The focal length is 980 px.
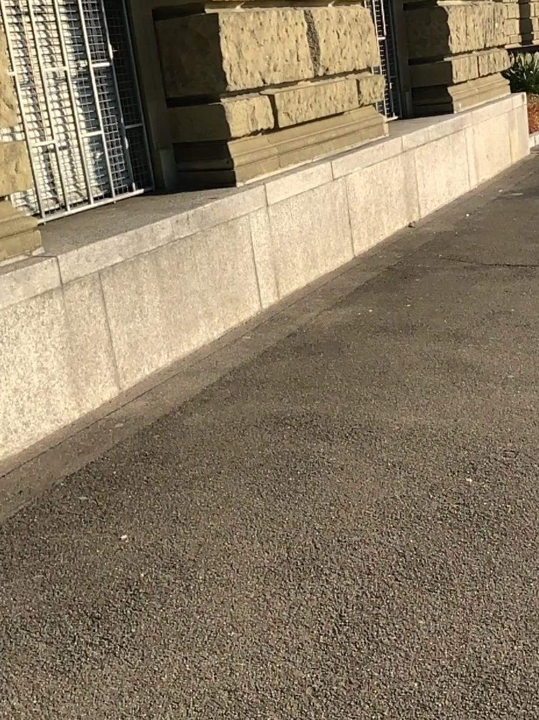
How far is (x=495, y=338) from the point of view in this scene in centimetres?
471

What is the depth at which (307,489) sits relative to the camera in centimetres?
340

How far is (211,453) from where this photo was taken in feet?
12.4

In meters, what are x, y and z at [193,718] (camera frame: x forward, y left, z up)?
(2.35, 0.17, -0.82)

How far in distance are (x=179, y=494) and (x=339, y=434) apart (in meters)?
0.71

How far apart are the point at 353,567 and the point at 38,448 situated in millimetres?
1599

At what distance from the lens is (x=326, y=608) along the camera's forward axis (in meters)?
2.70

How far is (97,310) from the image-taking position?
4.36m

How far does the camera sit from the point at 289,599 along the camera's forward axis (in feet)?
9.06

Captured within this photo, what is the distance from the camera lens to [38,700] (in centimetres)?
248

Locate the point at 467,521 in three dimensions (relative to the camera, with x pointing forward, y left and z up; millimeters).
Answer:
(3050, -615, -498)

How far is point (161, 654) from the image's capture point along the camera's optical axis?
2.59 m

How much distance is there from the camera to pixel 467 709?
7.40 feet

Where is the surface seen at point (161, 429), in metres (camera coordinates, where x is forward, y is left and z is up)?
(4.04, 0.44, -0.28)
